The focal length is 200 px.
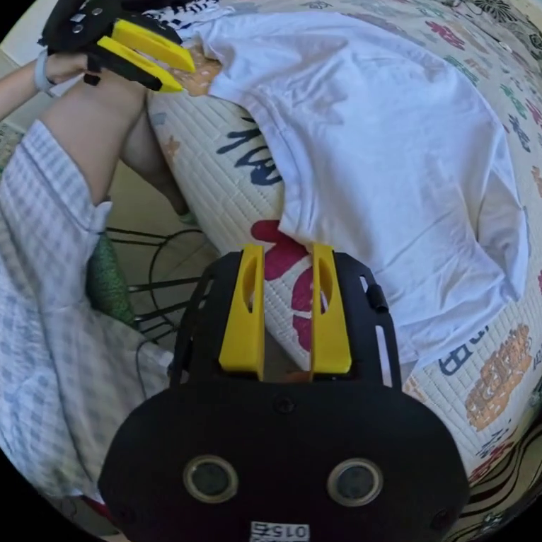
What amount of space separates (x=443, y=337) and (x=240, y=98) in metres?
0.375

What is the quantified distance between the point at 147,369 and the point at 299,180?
0.273 m

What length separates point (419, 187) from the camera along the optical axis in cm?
16.9

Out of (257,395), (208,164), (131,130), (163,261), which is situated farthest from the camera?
(163,261)

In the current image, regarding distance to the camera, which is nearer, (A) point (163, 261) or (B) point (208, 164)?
(B) point (208, 164)

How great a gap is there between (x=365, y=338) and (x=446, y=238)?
0.647ft

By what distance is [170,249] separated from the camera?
2.655ft

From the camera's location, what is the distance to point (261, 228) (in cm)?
20.0

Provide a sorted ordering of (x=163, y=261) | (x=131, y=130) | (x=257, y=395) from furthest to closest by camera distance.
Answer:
(x=163, y=261), (x=131, y=130), (x=257, y=395)

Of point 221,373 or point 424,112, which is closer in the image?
point 221,373

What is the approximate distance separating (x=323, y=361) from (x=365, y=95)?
9.59 inches

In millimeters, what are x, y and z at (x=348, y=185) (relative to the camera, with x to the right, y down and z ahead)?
(71, -79, 164)

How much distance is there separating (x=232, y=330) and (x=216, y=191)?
186 millimetres

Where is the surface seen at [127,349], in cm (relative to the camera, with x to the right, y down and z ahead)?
(-17.6, 9.9, 20.2)

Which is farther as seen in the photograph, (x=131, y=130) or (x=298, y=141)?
(x=131, y=130)

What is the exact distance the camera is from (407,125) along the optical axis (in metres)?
0.155

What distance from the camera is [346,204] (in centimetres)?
16.9

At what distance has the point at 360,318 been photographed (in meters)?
0.073

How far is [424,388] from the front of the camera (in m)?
0.173

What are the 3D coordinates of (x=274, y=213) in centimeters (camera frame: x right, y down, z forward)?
(0.4, -5.7, 19.4)

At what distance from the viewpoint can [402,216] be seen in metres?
0.173

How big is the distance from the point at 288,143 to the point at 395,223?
0.135m

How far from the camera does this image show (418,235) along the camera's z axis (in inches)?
6.78
